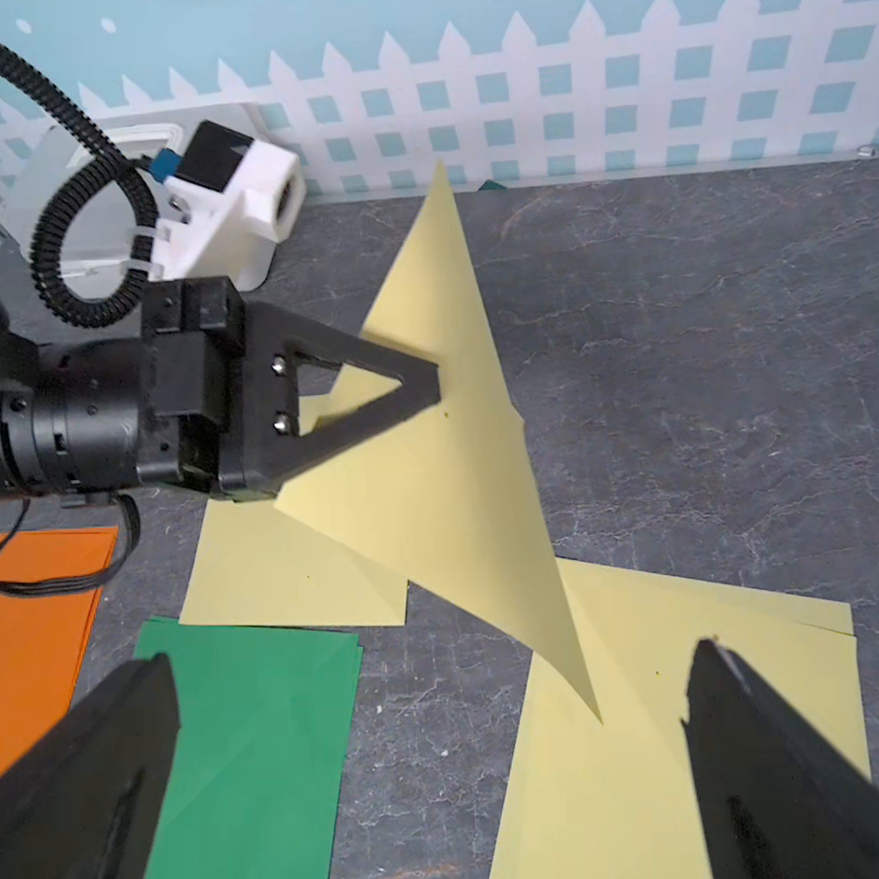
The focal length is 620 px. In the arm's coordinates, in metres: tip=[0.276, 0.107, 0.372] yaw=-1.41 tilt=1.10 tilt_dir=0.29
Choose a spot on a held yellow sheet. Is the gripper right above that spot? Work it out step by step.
Held yellow sheet: at (437, 484)
Where the gripper would land: (563, 804)
Offset right in the picture ≈ -0.023 m
Offset up in the picture ≈ 0.091 m
Picture right, in the arm's axes = (cos(yaw), sin(yaw)) = (cos(-1.41), sin(-1.41)) = (0.160, -0.987)
Picture up, in the arm's axes = (-sin(yaw), cos(yaw)) = (0.987, 0.160)
Move = offset right · picture right + offset up · picture up = -0.023 · (0.160, -0.987) + 0.091 · (0.987, 0.160) = (0.086, 0.037) m
New position = tip + move = (0.276, 0.107) + (0.086, 0.037) = (0.362, 0.144) m
Length of the move = √(0.086² + 0.037²) = 0.094 m
Lined up (within 0.02 m)? 0.094 ≥ 0.02, so no
